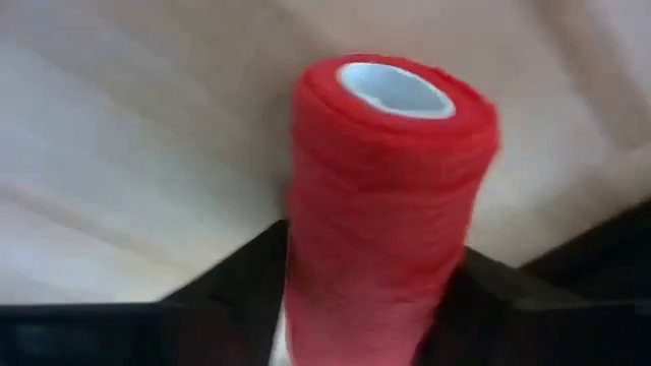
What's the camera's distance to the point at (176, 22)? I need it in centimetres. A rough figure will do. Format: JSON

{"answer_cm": 8}

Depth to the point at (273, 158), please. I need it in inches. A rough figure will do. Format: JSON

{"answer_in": 4}

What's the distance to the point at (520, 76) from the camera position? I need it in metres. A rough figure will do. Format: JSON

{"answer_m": 0.08}

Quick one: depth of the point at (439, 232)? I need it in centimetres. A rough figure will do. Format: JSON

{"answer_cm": 7}

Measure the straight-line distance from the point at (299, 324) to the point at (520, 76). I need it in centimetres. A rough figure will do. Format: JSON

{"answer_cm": 9}

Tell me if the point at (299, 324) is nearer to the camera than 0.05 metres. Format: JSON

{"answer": false}

